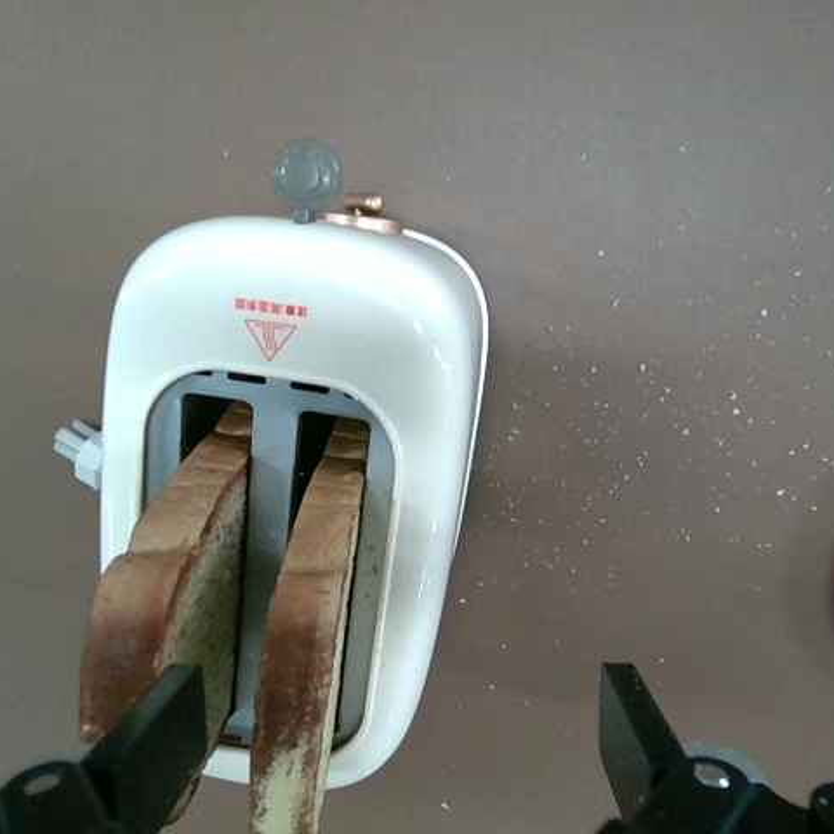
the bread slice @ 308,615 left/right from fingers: Left 2.5 cm.
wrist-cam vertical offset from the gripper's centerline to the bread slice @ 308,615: Up 1.2 cm.
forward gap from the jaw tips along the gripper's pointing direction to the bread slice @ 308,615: 1.0 cm.
